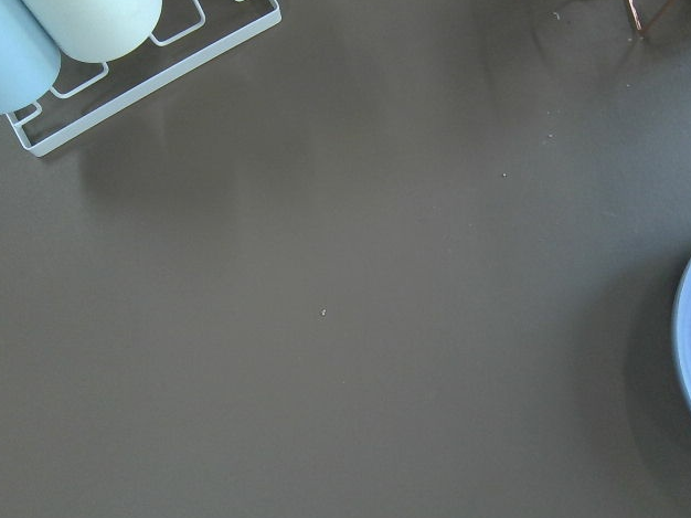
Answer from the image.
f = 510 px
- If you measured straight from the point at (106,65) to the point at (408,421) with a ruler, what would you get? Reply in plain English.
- distance from the point at (106,65) to the point at (408,421) is roughly 357 millimeters
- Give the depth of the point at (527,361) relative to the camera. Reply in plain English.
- Seen from the camera, the point at (527,361) lies at a depth of 361 millimeters.
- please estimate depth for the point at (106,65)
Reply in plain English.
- Along the camera's viewing axis, the point at (106,65) is 407 millimeters out.
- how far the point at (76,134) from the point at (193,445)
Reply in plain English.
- The estimated distance from the point at (193,445) to the point at (76,134) is 254 millimeters.
